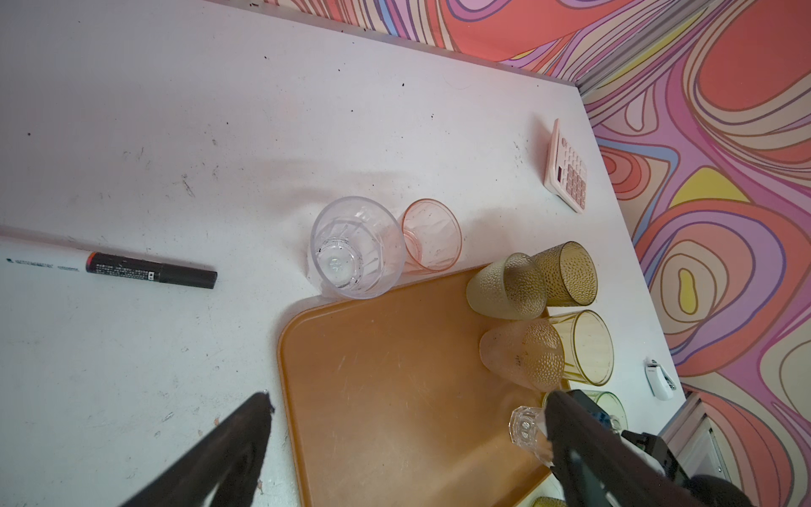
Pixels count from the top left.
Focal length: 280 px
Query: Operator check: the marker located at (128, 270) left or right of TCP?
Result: left
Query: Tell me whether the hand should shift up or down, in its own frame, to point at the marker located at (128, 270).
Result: down
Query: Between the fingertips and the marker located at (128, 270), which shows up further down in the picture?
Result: the fingertips
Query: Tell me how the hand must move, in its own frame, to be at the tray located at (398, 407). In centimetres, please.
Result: left by 0.7 centimetres, down by 19.4 centimetres, forward by 14.3 centimetres
